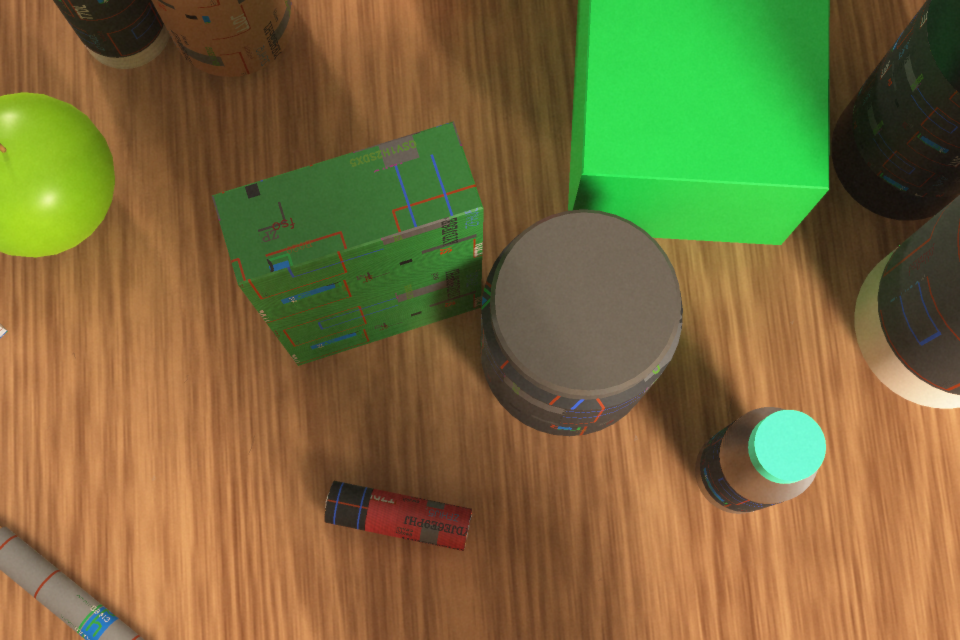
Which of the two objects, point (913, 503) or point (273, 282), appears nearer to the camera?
point (273, 282)

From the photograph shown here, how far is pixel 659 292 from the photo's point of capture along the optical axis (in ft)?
1.830

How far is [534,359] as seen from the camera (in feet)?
1.809

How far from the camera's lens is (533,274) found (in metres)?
0.559

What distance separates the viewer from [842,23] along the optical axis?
2.331ft

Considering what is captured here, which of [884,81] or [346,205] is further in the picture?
[884,81]

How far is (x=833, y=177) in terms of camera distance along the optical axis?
69.2cm

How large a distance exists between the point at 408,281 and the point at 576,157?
0.388 ft

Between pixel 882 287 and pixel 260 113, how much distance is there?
1.090 feet

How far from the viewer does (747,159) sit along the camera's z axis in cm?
59.2

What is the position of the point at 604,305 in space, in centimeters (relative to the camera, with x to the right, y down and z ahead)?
(5.3, -0.6, 55.7)

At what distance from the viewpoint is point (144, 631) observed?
64.1 cm

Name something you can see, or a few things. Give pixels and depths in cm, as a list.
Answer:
- bottle (760, 460): 54.7 cm
- box (359, 243): 50.1 cm

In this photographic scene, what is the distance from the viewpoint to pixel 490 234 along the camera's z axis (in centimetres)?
68.4

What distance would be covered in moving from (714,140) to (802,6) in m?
0.079

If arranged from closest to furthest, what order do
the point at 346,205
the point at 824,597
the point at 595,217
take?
the point at 346,205, the point at 595,217, the point at 824,597

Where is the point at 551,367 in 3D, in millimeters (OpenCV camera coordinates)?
(30, 20, 551)

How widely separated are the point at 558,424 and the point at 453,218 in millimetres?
151
